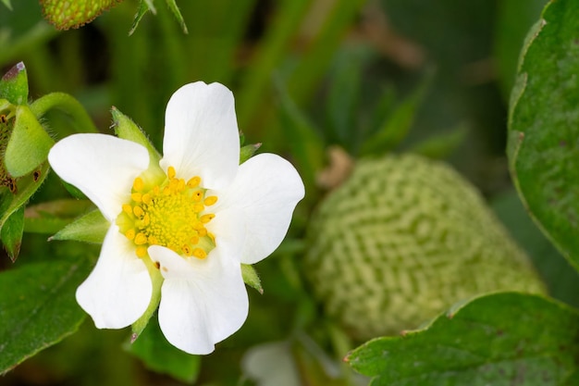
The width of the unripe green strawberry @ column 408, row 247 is 24 mm.
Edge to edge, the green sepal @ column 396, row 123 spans 3 mm.
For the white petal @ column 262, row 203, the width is 10 mm.
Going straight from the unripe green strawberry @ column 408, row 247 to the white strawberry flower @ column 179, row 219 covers 39 mm.
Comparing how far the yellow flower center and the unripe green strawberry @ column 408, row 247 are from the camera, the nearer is the yellow flower center.
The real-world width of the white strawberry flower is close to 23 mm.
